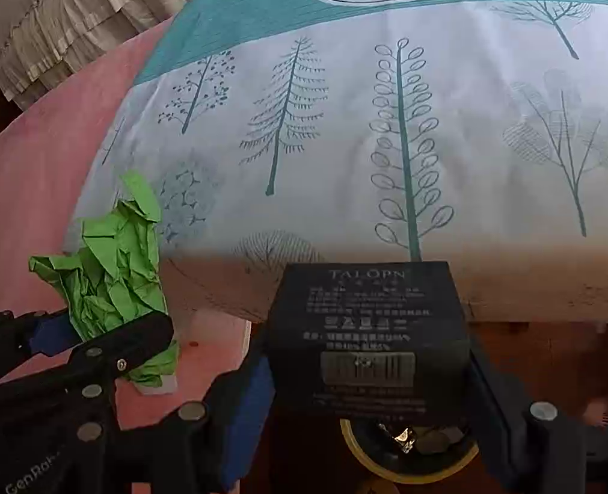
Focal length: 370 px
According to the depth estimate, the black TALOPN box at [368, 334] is ten centimetres from the camera.
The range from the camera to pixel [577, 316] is twenty-two centimetres.
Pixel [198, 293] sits twenty-eight centimetres from the camera.
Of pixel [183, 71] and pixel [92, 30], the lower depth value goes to pixel [183, 71].
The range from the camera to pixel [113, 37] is one hundred thirty-three centimetres.
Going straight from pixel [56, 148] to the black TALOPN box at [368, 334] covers ninety-seven centimetres.
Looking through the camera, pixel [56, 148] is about seventy-six centimetres away.
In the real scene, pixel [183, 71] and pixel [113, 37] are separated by one hundred forty-six centimetres, point to point.
